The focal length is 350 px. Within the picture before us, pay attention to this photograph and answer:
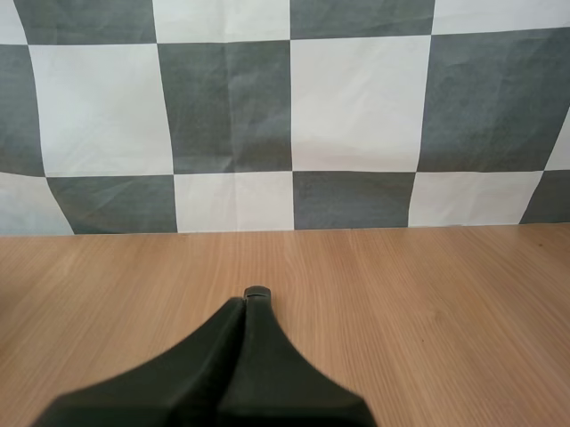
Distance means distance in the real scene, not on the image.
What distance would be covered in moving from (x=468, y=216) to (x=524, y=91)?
0.17 metres

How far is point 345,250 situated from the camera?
42.4 cm

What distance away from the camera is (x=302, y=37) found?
39.5cm

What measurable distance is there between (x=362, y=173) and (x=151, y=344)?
30.9cm

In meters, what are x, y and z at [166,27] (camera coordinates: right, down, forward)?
(-0.140, -0.221, 0.396)

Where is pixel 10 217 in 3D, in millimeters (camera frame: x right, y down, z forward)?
(-381, 0, 471)

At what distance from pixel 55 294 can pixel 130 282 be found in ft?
0.24

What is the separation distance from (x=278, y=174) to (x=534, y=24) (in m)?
0.33

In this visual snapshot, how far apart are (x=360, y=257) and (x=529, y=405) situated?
0.675ft

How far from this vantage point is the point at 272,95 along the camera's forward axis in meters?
0.42

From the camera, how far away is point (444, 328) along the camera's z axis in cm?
31.0

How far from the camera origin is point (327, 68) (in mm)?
404

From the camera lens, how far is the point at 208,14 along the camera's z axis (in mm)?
393

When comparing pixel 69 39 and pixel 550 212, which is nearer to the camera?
pixel 69 39

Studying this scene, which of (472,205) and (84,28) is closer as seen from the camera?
(84,28)

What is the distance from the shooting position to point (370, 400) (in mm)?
247

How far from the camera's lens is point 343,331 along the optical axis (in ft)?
1.01

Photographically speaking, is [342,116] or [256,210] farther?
[256,210]

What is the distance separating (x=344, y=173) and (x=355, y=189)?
1.05 inches

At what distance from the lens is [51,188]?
0.45m

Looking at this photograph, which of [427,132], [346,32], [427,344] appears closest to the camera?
[427,344]

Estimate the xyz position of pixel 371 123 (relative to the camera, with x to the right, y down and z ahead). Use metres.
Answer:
(0.103, -0.115, 0.420)

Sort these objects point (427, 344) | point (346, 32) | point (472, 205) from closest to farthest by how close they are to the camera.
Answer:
point (427, 344), point (346, 32), point (472, 205)
